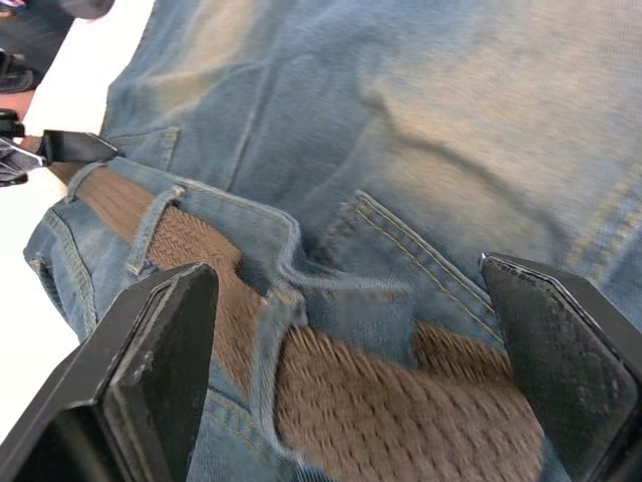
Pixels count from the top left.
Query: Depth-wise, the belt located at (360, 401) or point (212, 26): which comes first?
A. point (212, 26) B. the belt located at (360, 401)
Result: B
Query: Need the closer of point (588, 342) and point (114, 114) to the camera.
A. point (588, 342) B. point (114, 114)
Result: A
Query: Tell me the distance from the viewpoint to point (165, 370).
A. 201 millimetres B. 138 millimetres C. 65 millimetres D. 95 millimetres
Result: C
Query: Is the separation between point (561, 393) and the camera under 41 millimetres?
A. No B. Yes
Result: A
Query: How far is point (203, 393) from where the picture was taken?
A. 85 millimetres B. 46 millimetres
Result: A
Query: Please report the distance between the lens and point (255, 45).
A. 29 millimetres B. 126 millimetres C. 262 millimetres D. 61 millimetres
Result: C
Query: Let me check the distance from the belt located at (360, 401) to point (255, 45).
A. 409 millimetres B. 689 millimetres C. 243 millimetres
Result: C
